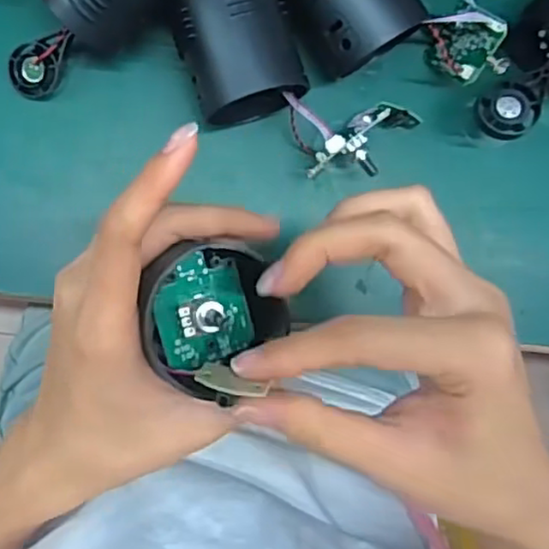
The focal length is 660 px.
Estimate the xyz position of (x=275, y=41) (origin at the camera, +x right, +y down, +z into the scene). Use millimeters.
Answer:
(-1, -114, 309)

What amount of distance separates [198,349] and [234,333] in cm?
1.5

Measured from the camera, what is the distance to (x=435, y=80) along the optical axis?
0.374 m

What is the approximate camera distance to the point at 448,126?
1.245ft

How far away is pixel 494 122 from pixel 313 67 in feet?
0.316

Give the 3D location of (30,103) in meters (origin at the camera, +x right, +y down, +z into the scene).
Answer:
(-0.139, -0.098, 0.345)

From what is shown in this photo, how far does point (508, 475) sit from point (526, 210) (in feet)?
0.623

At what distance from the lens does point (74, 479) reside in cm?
25.5

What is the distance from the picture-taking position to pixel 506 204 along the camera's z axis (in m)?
0.386

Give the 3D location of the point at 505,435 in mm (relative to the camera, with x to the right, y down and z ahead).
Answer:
(70, 48, 236)

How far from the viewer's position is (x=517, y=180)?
38.6 centimetres

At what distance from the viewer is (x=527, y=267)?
389mm

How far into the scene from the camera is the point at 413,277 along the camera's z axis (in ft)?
0.765

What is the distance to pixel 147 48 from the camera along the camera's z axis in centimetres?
34.3

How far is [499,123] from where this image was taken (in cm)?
34.7
